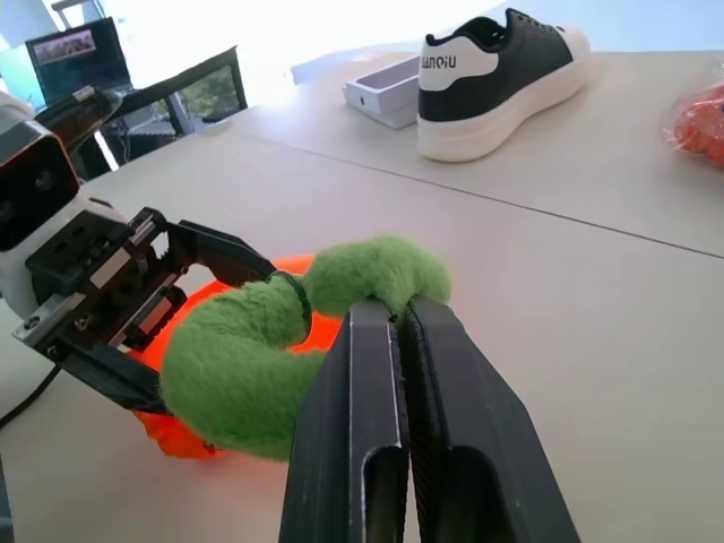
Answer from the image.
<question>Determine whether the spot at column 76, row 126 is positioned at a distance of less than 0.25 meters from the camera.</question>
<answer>yes</answer>
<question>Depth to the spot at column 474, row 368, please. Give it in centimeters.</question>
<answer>6.8 centimeters</answer>
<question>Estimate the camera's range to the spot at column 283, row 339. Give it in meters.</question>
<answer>0.114 meters</answer>
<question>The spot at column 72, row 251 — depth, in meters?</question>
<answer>0.184 meters</answer>
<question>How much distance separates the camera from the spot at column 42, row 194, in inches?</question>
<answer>6.5 inches</answer>
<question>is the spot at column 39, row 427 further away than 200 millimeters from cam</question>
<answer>yes</answer>
